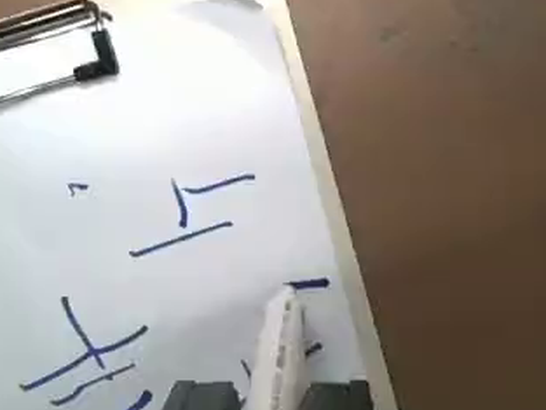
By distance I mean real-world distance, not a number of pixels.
The distance of pixel [320, 316] from pixel [492, 145] is about 3.7 in.
The z-distance from the camera to pixel [463, 175] is 9.9 in.
Pixel [320, 316] sits 10.4 in from the camera.
